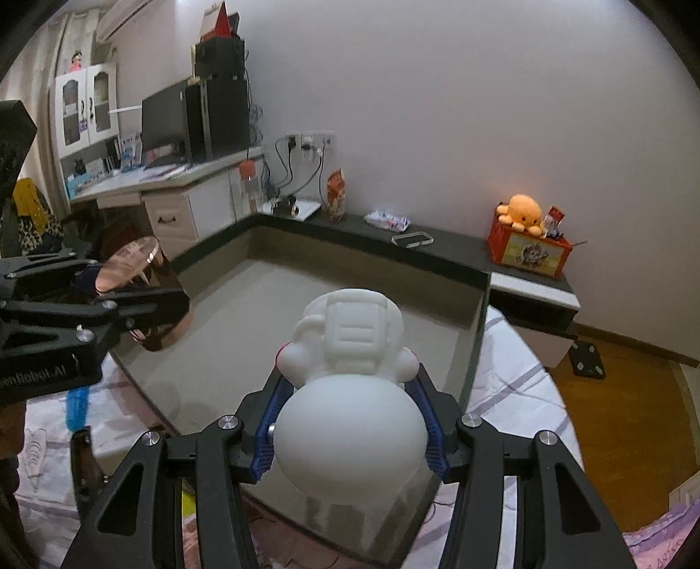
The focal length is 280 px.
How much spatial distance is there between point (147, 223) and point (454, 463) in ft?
8.14

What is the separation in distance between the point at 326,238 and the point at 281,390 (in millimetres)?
218

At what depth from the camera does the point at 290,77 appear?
0.96 metres

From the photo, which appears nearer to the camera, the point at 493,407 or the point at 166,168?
the point at 493,407

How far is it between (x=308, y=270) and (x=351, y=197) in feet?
3.31

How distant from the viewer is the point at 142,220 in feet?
5.85

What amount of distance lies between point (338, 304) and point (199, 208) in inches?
40.57

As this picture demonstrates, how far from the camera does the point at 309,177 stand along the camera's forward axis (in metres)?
1.22

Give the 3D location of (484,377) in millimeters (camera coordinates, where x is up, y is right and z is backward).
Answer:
(-75, 111, -197)

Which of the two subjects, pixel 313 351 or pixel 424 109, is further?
pixel 424 109

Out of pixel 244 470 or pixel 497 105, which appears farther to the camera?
pixel 497 105

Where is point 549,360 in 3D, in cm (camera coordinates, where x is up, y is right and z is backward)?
(-30.6, 84.9, -90.6)

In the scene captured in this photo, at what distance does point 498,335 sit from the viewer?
0.779 ft

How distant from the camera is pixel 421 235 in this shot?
111.2cm

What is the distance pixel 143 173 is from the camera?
1.05 meters

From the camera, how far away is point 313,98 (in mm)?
1005

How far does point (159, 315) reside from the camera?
0.357ft
